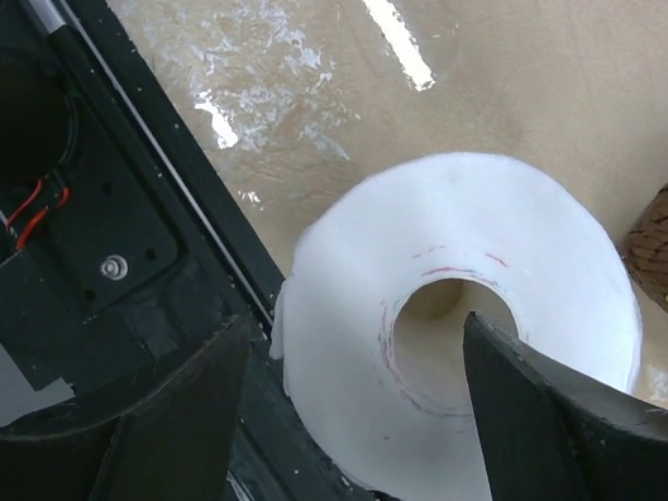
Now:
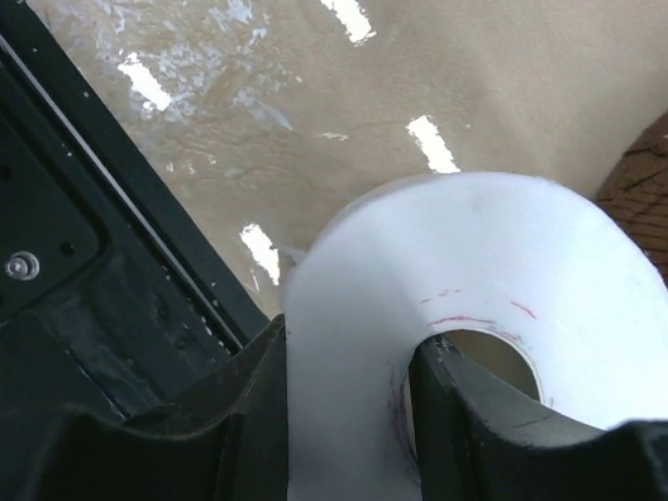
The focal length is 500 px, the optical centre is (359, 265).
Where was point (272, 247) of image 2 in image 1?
hidden
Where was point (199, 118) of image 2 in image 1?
[269, 147]
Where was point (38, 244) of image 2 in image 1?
[128, 250]
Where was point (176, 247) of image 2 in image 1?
[242, 259]
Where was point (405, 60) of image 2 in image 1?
[452, 101]
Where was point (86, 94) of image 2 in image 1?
[177, 125]
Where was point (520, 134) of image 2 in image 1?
[558, 170]
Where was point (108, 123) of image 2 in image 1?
[193, 150]
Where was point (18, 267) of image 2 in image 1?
[110, 268]
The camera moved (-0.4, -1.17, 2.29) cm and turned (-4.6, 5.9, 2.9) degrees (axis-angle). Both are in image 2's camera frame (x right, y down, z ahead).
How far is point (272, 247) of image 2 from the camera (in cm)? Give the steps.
Same point in image 1: hidden, so can't triangulate
Estimated depth ≈ 23.6 cm
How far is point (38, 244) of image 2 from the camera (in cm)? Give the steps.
Same point in image 1: (128, 250)
Lens distortion: small
Without the rotation = (128, 250) rotated by (4.6, -5.9, -2.9) degrees = (59, 221)
Shift in y = 221 - 244 = -23 px
Pixels from centre = 221 - 265 = -44 px
Depth = (focal length · move down - pixels from centre · move ahead) / shift = (500 · (-1.17) - (-44) · 2.29) / (-23) = (-585 - (-100.76)) / (-23) = -484.24 / (-23) = 21.1 cm
